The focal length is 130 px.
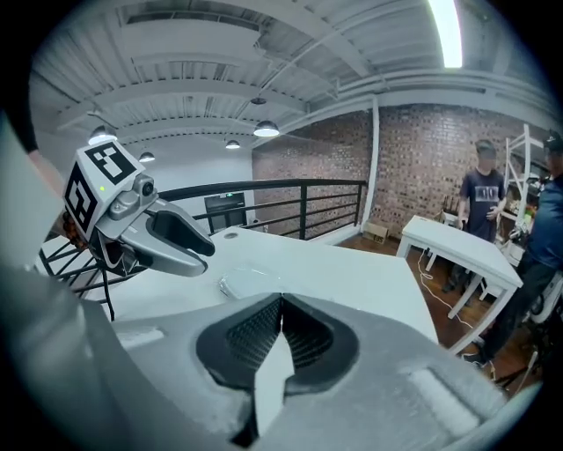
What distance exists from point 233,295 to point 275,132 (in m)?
2.890

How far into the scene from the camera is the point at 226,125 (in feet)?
11.344

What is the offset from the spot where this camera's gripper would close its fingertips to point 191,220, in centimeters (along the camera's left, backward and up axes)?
(13.1, -7.1, 6.2)

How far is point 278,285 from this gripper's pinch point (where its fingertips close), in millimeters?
233

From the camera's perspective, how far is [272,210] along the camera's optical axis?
538.9 cm

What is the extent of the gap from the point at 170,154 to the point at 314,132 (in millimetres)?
5170

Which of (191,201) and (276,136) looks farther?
(191,201)

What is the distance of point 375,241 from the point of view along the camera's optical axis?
2.032 meters

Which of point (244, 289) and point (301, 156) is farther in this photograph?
point (301, 156)

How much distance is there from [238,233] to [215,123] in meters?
4.556

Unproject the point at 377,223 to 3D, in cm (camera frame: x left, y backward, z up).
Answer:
(-180.6, -221.7, 5.7)

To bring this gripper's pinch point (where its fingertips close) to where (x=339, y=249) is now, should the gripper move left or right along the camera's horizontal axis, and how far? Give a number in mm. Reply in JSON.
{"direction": "right", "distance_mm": 218}

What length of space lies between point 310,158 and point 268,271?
3.486m

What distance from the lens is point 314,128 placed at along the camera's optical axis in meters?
2.832

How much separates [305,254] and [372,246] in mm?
2047

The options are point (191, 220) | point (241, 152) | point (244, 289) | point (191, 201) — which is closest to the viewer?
point (191, 220)

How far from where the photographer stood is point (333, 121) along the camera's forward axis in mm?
2378

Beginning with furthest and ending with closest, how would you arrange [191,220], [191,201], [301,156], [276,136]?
[191,201] > [276,136] > [301,156] > [191,220]

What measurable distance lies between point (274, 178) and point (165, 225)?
5.019 m

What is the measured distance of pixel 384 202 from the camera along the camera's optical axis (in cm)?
202.3

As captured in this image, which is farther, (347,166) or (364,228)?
(347,166)

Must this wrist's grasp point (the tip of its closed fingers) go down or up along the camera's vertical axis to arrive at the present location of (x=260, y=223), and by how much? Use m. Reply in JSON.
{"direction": "up", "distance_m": 0.083}

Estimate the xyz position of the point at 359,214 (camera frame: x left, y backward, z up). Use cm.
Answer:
(-154.3, -246.2, 23.8)

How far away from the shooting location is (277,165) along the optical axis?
4.448m

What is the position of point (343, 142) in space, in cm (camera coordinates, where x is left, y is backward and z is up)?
(-126.8, -236.9, 175.5)

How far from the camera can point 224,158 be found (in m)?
5.226

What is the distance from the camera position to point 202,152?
4565 mm
